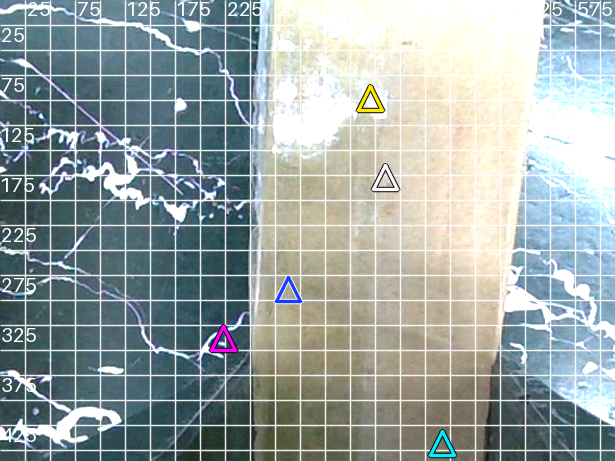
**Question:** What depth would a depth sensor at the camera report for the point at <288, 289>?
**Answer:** 12.4 cm

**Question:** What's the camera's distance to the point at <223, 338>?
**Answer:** 23.4 cm

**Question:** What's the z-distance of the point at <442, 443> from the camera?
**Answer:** 12.5 cm

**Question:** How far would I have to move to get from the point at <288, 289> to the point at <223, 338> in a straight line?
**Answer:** 11.6 cm

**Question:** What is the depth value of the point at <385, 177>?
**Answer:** 12.0 cm

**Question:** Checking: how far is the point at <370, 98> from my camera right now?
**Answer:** 11.8 cm

